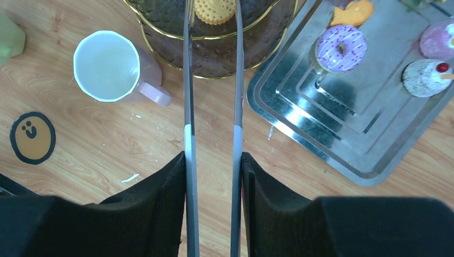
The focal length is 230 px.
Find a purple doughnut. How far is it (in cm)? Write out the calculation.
Position in the image: (342, 37)
Opposite edges: (316, 48), (367, 48)
Size in the image = 367 - 316 = 51 px
True size ≈ 6.9 cm
Depth = focal length * true size / size in the image = 230 * 6.9 / 51 = 31.1 cm
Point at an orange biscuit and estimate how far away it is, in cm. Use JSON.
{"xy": [214, 10], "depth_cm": 24.3}
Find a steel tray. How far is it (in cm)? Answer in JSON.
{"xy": [350, 114], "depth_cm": 36.0}
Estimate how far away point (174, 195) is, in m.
0.100
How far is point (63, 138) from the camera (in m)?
0.396
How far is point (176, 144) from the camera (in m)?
0.383
